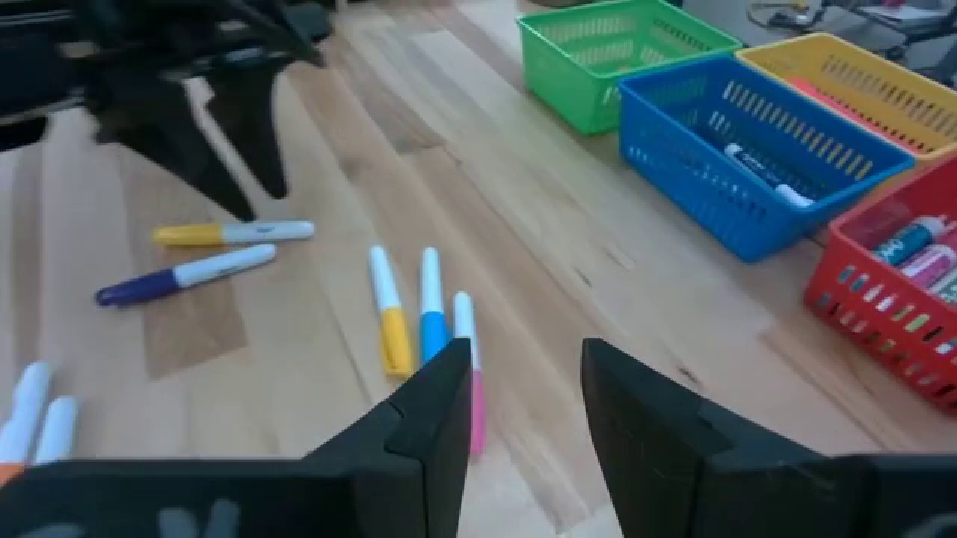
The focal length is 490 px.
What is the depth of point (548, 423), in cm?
22.6
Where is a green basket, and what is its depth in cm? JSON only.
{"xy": [592, 44], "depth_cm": 44.3}
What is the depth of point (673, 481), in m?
0.07
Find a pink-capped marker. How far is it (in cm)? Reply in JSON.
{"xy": [464, 313], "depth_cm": 25.5}
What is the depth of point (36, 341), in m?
0.24
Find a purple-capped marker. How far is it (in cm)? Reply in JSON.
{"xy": [157, 284], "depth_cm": 25.4}
